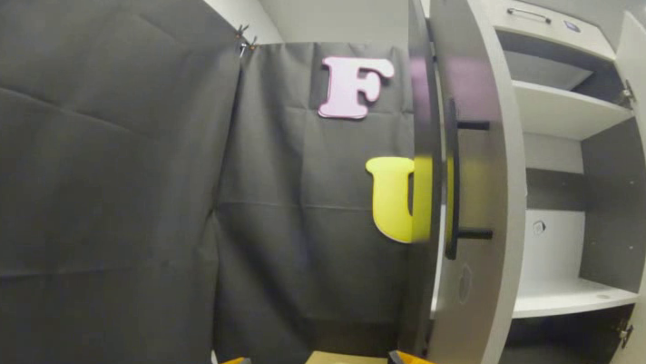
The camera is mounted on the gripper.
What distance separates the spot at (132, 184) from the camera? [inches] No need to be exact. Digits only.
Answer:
25
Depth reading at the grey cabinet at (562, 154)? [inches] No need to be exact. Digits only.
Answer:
25
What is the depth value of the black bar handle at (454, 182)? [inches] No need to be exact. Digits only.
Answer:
9
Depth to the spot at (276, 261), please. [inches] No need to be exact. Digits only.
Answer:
36
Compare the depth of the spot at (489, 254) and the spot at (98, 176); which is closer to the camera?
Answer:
spot at (489, 254)
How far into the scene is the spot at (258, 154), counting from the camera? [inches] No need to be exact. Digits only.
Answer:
40
